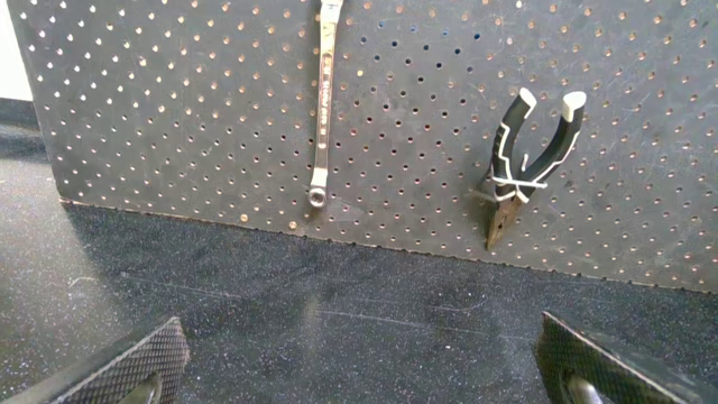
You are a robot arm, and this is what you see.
**Question:** What distance separates the spot at [108, 328] from the camera?
1) 26cm
2) 121cm
3) 73cm
4) 44cm
**Answer:** 1) 26cm

**Question:** How far would I have to move to get from the spot at [473, 122] to the spot at [194, 53] in a straight line?
1) 46cm
2) 25cm
**Answer:** 2) 25cm

**Question:** Camera-to-spot at [473, 122] range?
1) 21cm
2) 31cm
**Answer:** 2) 31cm

